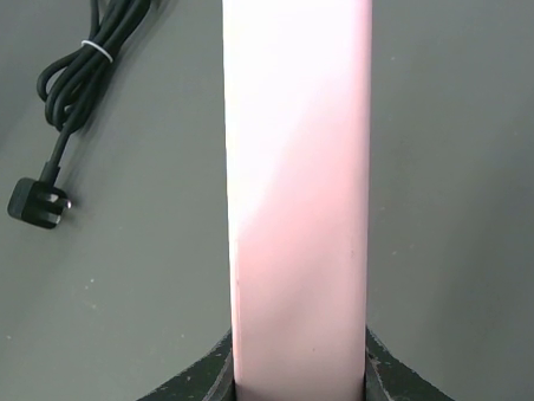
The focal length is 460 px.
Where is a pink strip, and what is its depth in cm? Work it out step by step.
Position in the image: (295, 32)
Edge pixels: (232, 262), (365, 262)
Apparent span = 365 − 232 = 133 px
Physical span ≈ 2.6 cm
Depth = focal length × physical span / apparent span = 460 × 2.6 / 133 = 9.0 cm
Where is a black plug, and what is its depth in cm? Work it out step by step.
Position in the image: (38, 204)
Edge pixels: (32, 224), (48, 181)
Apparent span = √((48 − 32)² + (224 − 181)²) = 46 px
Physical span ≈ 3.7 cm
Depth = focal length × physical span / apparent span = 460 × 3.7 / 46 = 37.0 cm
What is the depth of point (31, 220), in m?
0.363
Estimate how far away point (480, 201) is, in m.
0.252
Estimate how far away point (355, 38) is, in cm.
8.3
